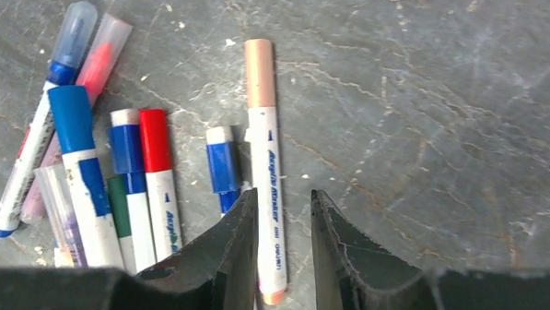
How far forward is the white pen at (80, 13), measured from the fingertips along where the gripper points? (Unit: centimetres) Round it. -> 9 centimetres.
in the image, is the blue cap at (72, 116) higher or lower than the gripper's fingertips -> Higher.
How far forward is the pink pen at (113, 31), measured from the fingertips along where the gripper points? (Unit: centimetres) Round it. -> 8 centimetres.
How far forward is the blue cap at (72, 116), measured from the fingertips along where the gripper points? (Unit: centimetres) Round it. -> 5 centimetres.
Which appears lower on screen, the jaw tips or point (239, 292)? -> Point (239, 292).
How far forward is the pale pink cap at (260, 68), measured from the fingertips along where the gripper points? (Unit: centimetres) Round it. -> 6 centimetres.
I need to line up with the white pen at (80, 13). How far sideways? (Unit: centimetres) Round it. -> Left by 10 centimetres.
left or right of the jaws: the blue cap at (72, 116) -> Left.
